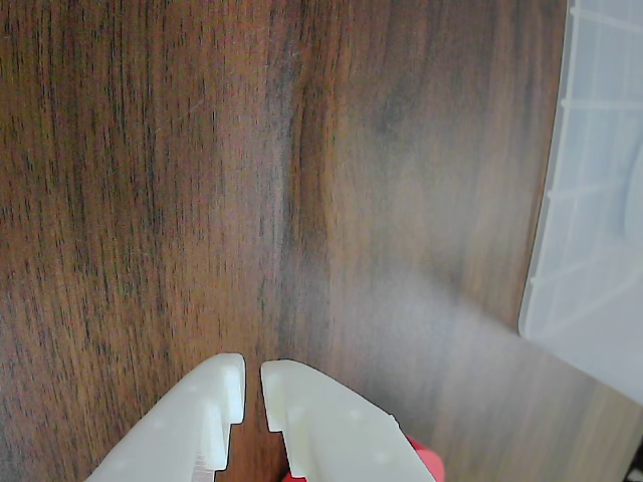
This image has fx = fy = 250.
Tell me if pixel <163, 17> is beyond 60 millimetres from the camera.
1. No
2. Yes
2
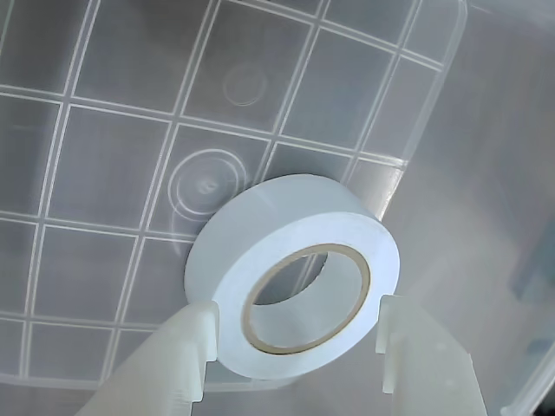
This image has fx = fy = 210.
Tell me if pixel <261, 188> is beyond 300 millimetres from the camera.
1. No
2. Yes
1
